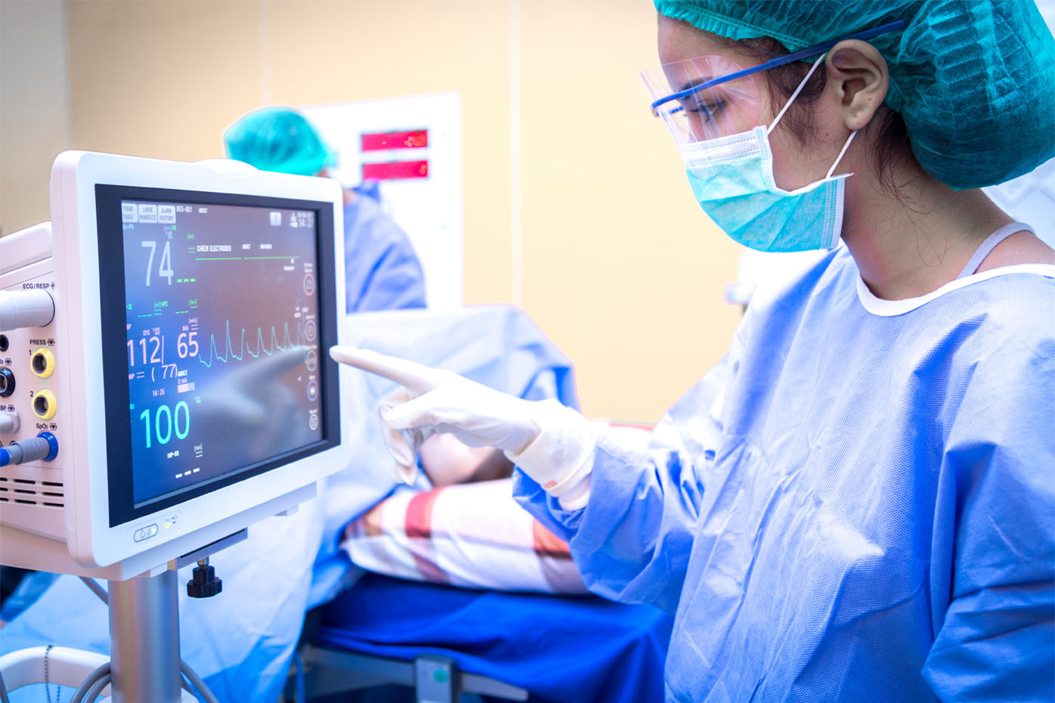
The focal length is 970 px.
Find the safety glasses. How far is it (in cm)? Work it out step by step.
Pixel: (722, 90)
Endpoints: (652, 113), (903, 26)
Size in the image = √((903 − 652)² + (113 − 26)²) = 266 px
Physical size ≈ 17.1 cm
Depth = focal length × physical size / size in the image = 970 × 17.1 / 266 = 62.4 cm
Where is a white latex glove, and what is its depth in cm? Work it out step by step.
Pixel: (478, 420)
Endpoints: (330, 354), (590, 458)
Size in the image = √((590 − 330)² + (458 − 354)²) = 280 px
Physical size ≈ 20.1 cm
Depth = focal length × physical size / size in the image = 970 × 20.1 / 280 = 69.6 cm
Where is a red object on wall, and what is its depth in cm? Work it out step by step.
Pixel: (396, 170)
Endpoints: (363, 172), (428, 168)
Size in the image = √((428 − 363)² + (172 − 168)²) = 65 px
Physical size ≈ 13.2 cm
Depth = focal length × physical size / size in the image = 970 × 13.2 / 65 = 197.0 cm
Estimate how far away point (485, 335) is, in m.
1.065
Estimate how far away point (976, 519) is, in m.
0.510
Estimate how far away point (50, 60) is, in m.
2.011
